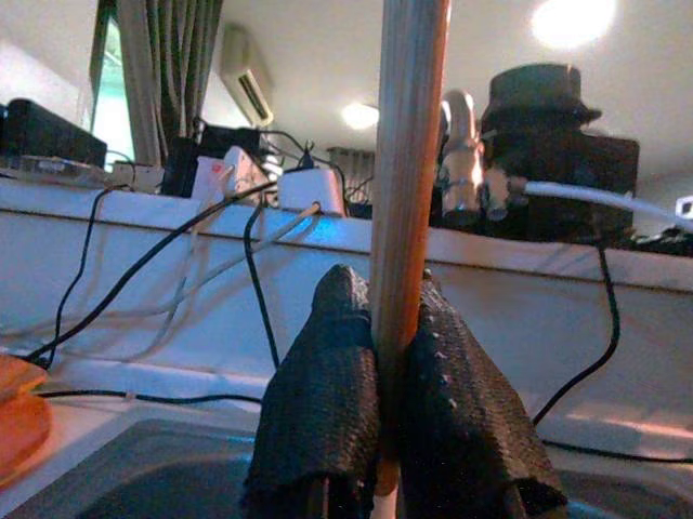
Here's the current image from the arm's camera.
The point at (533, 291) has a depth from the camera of 19.0 in.
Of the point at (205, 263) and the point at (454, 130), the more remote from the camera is the point at (205, 263).
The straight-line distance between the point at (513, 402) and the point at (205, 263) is 18.7 in.
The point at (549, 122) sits 23.4 in from the camera.
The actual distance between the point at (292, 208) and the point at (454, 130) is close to 9.0 in.
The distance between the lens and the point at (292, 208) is 18.3 in.
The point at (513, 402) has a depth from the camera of 2.4 in.
